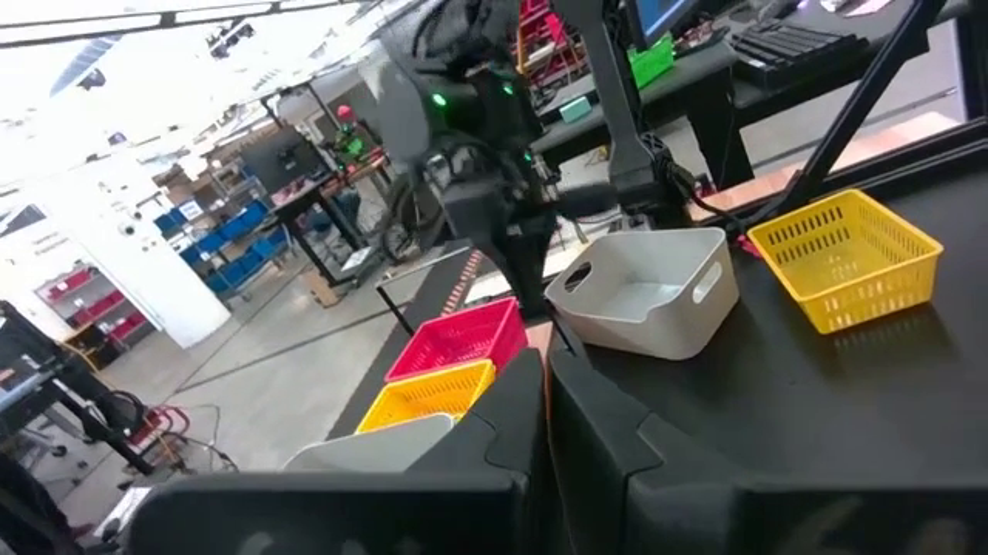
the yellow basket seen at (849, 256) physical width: 13.5cm.
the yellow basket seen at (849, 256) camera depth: 52.4cm.
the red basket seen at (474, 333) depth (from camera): 64.3cm.
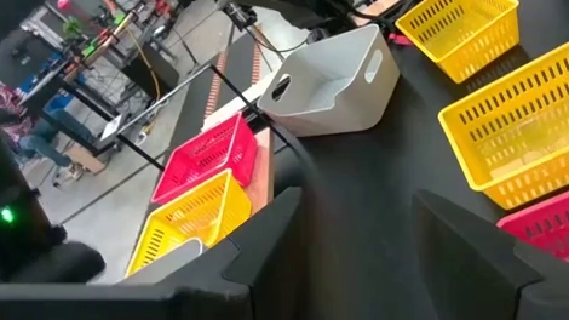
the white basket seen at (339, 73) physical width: 21.9cm.
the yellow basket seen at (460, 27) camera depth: 57.1cm.
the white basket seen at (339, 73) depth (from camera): 68.0cm.
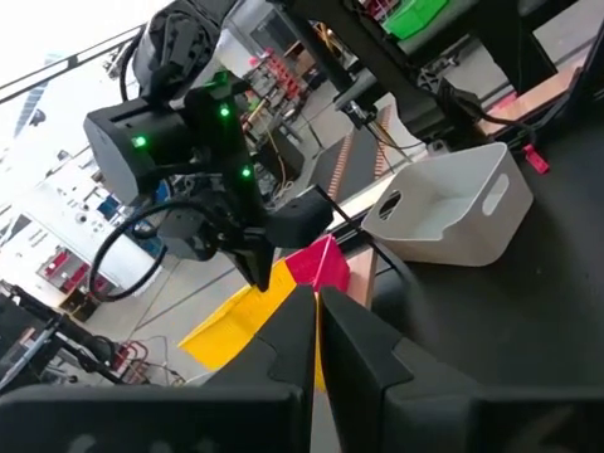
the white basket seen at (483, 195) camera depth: 46.1cm.
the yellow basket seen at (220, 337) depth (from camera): 44.4cm.
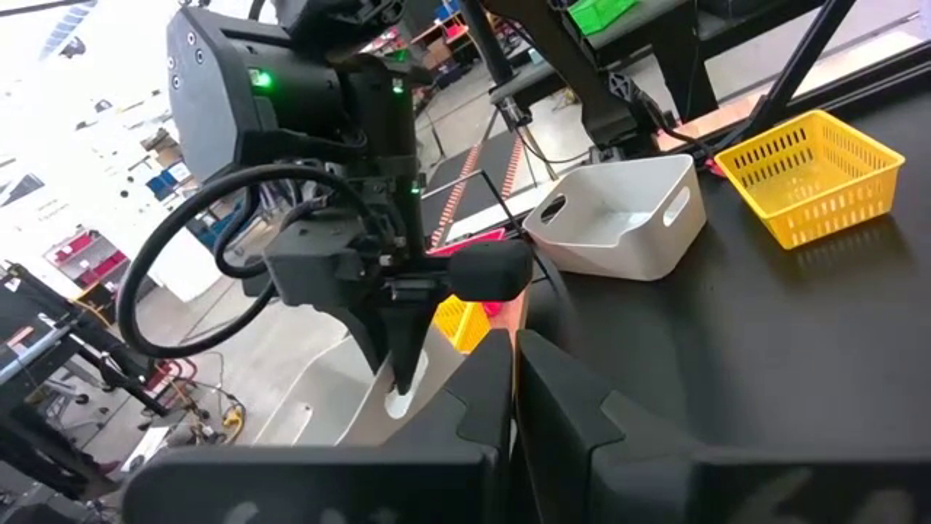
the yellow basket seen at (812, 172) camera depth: 52.4cm.
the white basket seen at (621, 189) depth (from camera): 65.5cm.
